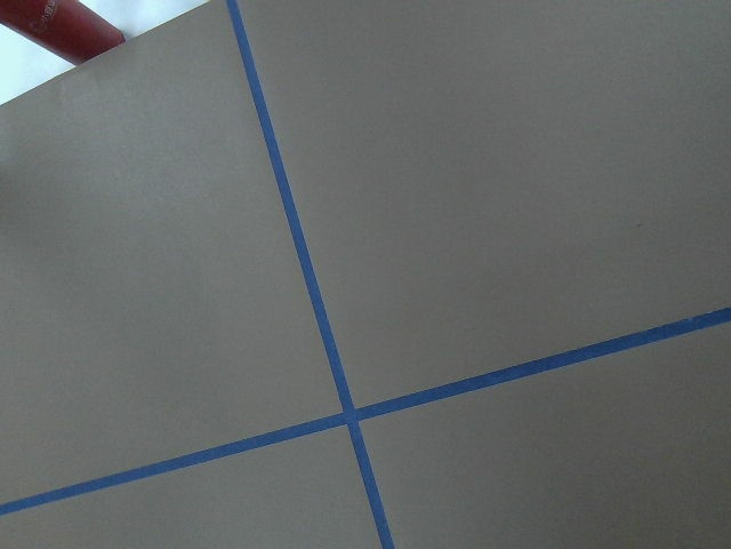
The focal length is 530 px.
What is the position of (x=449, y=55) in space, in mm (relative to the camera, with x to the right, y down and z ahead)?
(68, -182, 436)

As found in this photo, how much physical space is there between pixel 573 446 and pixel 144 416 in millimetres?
373

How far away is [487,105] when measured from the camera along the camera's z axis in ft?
1.399

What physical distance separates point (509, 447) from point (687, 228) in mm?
209

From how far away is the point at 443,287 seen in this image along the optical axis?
1.406 feet

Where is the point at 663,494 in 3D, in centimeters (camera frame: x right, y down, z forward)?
(21.5, 15.7, 38.3)

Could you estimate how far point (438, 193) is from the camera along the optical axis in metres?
0.433

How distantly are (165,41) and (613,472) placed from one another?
53.7cm

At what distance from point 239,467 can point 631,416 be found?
0.322 meters

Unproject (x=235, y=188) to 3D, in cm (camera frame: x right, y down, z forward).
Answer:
(-11.7, -8.0, 47.8)

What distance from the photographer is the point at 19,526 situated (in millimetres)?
520

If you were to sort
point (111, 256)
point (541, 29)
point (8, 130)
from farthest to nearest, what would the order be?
point (8, 130) → point (111, 256) → point (541, 29)

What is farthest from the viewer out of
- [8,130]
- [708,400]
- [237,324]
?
[8,130]

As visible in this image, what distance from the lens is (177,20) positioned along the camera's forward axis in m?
0.502

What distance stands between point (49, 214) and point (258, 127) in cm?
23.6

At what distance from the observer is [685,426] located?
1.253 feet

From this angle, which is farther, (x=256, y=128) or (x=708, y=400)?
(x=256, y=128)

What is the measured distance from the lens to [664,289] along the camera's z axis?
1.277ft

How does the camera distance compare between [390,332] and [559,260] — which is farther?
[390,332]

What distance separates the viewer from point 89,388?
0.507m

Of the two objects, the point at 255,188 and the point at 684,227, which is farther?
the point at 255,188

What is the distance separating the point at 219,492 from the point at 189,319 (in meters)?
0.156

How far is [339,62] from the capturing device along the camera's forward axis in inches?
18.08
